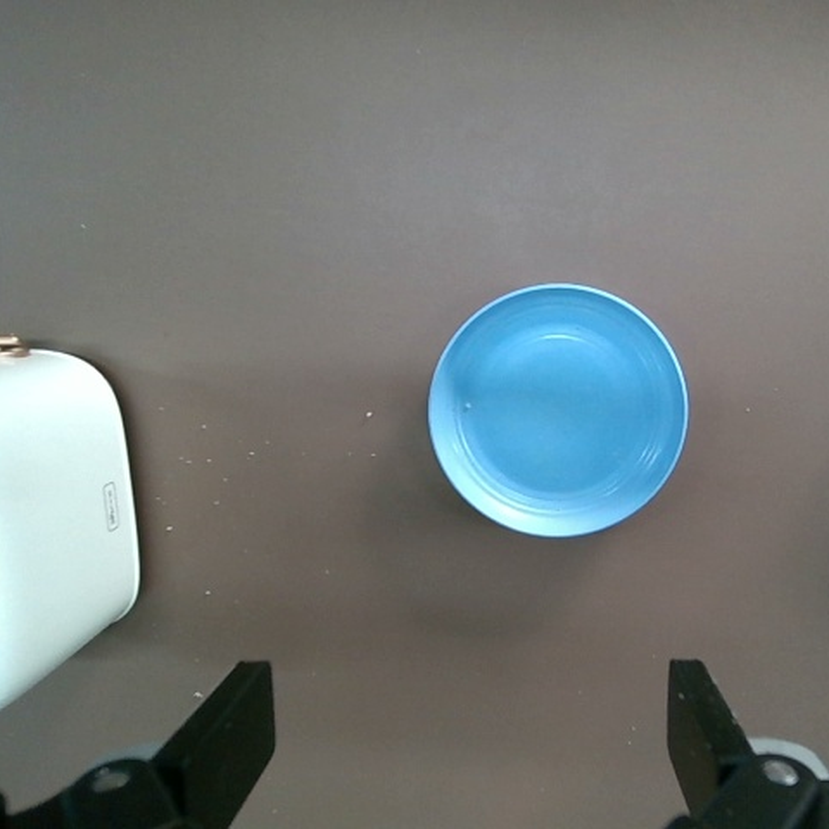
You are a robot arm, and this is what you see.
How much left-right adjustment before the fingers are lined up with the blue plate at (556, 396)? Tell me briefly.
4.3cm right, roughly.
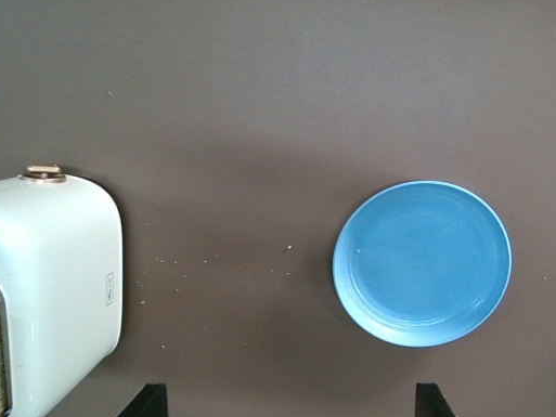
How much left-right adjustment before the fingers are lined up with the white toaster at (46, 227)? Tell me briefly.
23.0cm left, roughly.
